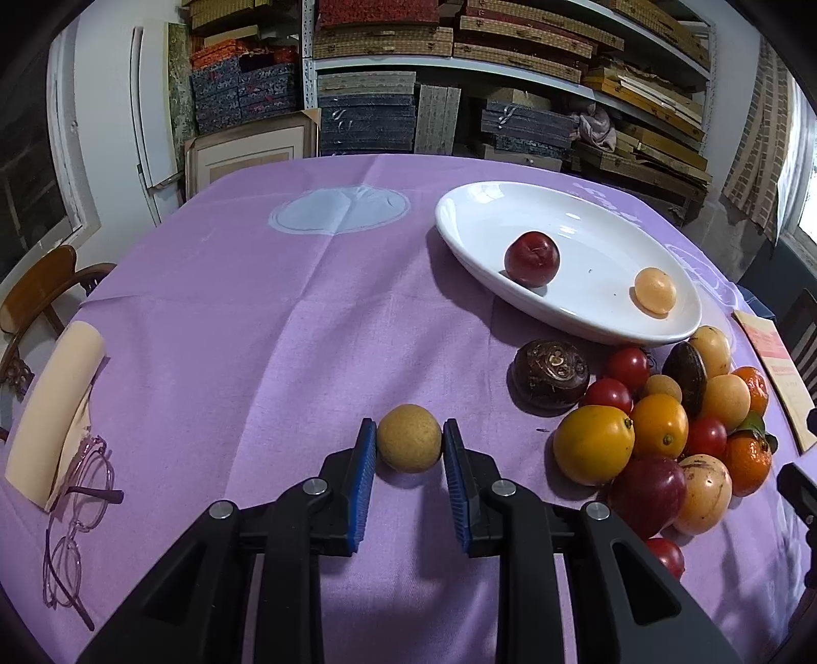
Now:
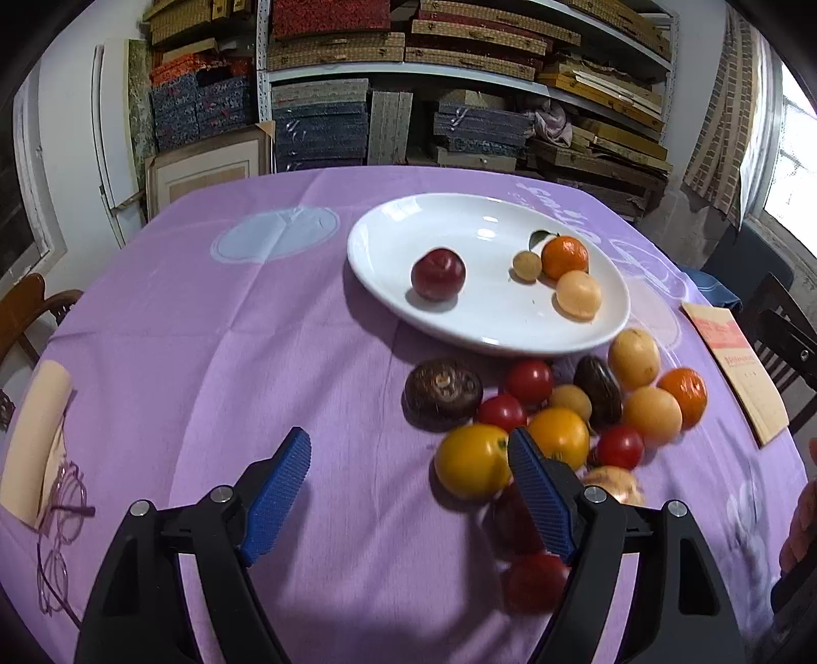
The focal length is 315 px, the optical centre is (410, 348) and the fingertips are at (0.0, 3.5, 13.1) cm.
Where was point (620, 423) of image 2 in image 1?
[702, 414]
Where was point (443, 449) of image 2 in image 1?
[565, 430]
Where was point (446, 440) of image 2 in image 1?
[565, 421]
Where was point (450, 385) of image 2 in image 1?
[563, 366]
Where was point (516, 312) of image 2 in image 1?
[604, 303]
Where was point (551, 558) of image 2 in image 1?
[664, 541]
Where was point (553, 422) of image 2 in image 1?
[663, 407]
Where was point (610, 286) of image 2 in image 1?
[681, 285]
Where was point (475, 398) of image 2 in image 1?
[584, 381]
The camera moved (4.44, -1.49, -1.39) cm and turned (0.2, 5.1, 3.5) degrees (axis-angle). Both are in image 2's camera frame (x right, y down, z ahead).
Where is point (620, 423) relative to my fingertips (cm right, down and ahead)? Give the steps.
Match in image 1: (702, 414)
Lens distortion: too large to triangulate
Estimated depth ≈ 15.9 cm
Right of the camera ≈ 12.9 cm
Down from the camera ≈ 4.6 cm
From the fingertips = (right, down, depth) - fingertips = (12.9, 4.6, 15.9) - (0.0, 3.5, 13.1) = (12.9, 1.1, 2.8) cm
Between the fingers? no
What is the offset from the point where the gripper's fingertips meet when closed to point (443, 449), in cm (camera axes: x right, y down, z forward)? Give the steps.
Match in image 1: (565, 430)
Lens distortion: too large to triangulate
Estimated depth ≈ 13.7 cm
Right of the camera ≈ 1.5 cm
Down from the camera ≈ 4.6 cm
From the fingertips = (right, down, depth) - fingertips = (1.5, 4.6, 13.7) - (0.0, 3.5, 13.1) = (1.5, 1.1, 0.6) cm
Between the fingers? maybe
